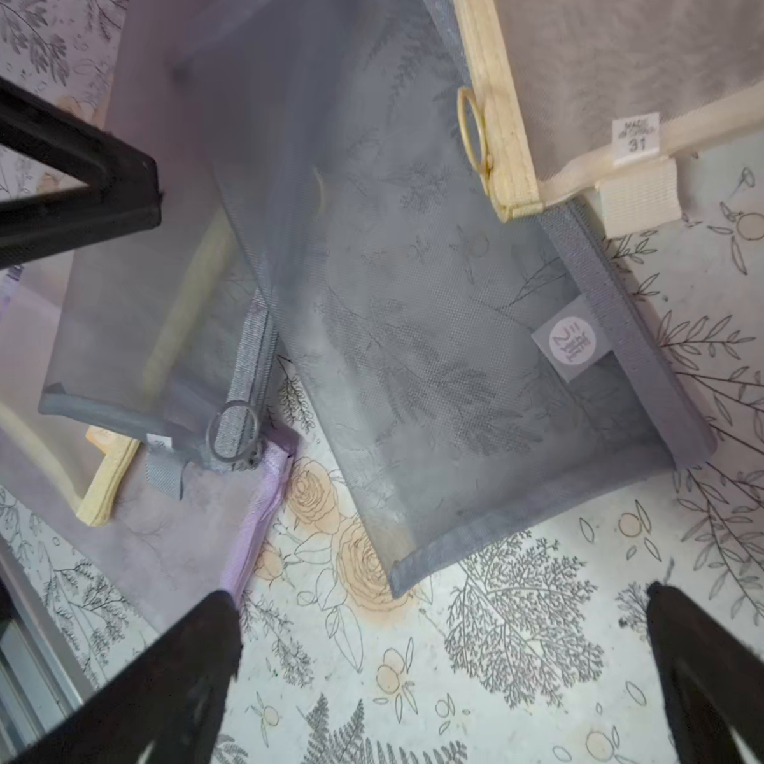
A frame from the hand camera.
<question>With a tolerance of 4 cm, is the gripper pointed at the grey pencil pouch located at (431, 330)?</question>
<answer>Yep</answer>
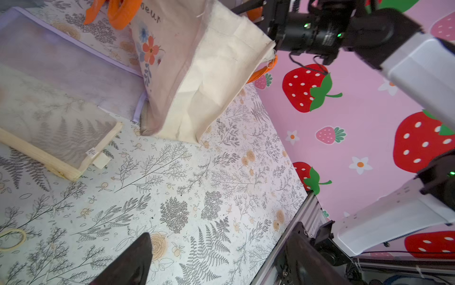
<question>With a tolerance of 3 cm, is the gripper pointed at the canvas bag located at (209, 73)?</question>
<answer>Nope</answer>
